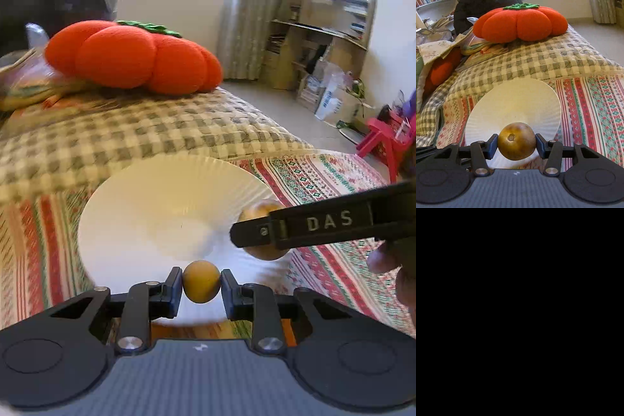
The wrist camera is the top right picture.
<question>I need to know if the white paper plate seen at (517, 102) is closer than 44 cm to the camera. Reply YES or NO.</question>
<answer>YES.</answer>
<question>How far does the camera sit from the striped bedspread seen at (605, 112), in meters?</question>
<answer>Approximately 0.206 m.</answer>
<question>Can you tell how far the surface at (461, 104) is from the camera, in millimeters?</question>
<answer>About 369 mm.</answer>
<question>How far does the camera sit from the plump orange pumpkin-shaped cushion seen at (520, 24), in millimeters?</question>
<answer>Maybe 304 mm.</answer>
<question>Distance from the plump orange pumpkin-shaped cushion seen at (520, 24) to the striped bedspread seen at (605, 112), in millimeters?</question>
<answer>Around 331 mm.</answer>
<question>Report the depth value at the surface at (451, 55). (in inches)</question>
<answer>19.3 in from the camera.</answer>
